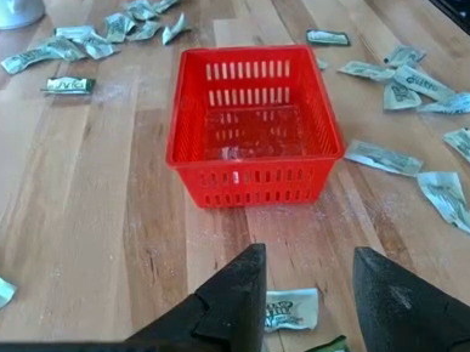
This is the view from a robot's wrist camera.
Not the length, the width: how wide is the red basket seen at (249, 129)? Approx. 11.4 cm.
